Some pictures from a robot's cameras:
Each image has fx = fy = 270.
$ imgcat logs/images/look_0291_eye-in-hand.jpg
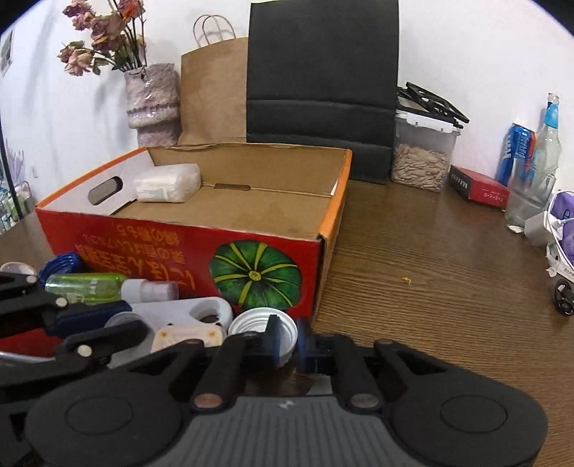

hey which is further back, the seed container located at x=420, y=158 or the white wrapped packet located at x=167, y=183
The seed container.

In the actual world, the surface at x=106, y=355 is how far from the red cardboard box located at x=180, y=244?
Around 8.3 cm.

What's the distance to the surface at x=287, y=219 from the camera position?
Around 30.3 cm.

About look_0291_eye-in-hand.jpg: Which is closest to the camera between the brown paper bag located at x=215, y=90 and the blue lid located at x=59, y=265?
The blue lid.

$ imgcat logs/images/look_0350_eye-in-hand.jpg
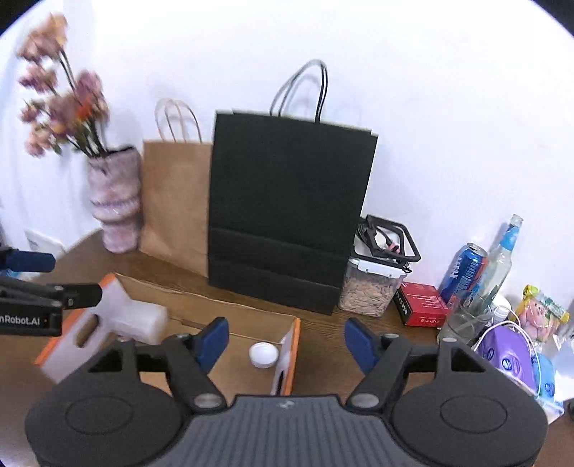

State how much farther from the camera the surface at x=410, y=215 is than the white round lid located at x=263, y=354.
Around 10.6 cm.

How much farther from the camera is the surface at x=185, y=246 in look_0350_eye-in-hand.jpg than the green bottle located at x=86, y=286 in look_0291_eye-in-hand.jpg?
37.0 cm.

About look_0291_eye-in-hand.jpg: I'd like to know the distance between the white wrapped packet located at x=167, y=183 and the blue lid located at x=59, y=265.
Around 18.3 cm.

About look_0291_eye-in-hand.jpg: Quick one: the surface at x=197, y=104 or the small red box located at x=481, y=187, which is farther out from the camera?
The surface at x=197, y=104.

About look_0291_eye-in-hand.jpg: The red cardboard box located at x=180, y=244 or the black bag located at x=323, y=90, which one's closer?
The red cardboard box.

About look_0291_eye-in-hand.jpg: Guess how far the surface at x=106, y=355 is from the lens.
Around 10.4 cm.

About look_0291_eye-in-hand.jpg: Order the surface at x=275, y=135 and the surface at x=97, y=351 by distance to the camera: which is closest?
The surface at x=97, y=351.

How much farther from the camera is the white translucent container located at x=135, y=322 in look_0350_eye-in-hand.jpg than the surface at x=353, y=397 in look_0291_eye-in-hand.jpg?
30.8 cm.

